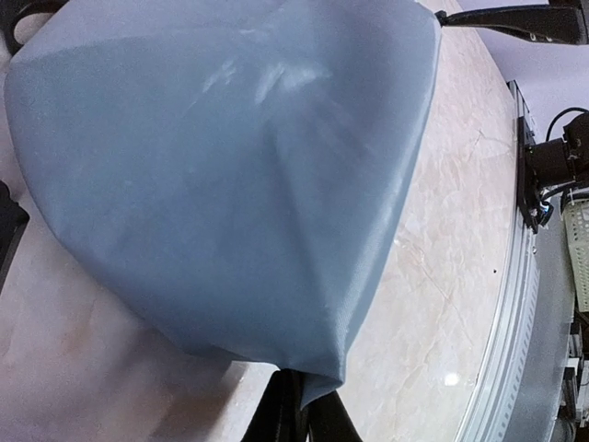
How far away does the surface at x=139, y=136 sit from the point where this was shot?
0.102 m.
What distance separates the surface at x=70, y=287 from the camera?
0.081 m.
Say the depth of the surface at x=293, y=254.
0.104 m.
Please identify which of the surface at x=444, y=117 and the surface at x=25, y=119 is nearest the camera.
The surface at x=25, y=119.
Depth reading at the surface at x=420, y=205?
0.191 m.
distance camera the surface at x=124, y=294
0.091 m.
